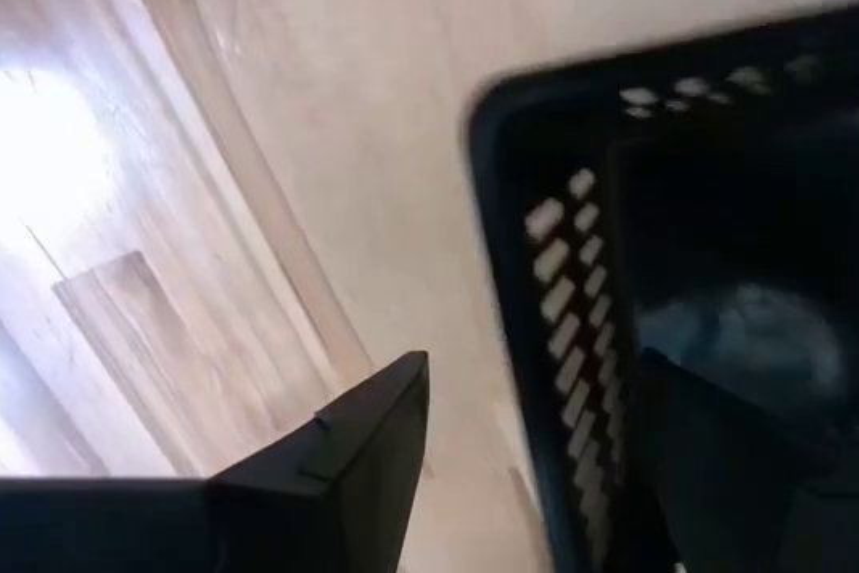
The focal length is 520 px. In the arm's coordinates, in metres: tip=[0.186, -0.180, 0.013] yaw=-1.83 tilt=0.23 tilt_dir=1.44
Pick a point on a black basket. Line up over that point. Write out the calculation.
Black basket: pixel (745, 284)
Spot straight below the gripper: (560, 307)
Gap right in the picture ≈ 0.046 m
Gap up in the picture ≈ 0.010 m
Picture right, in the arm's axes = (cos(yaw), sin(yaw)) = (cos(-1.83), sin(-1.83)) = (-0.256, -0.967)
Picture up, in the arm's axes = (-sin(yaw), cos(yaw)) = (0.967, -0.256)
Move = gap right · picture right + gap up · picture up = 0.046 · (-0.256, -0.967) + 0.010 · (0.967, -0.256) = (-0.002, -0.047) m
Target = tip + move = (0.186, -0.180) + (-0.002, -0.047) = (0.184, -0.227) m
Length of the move = √((-0.002)² + (-0.047)²) = 0.047 m
Already lined up (within 0.02 m)? 0.047 ≥ 0.02, so no
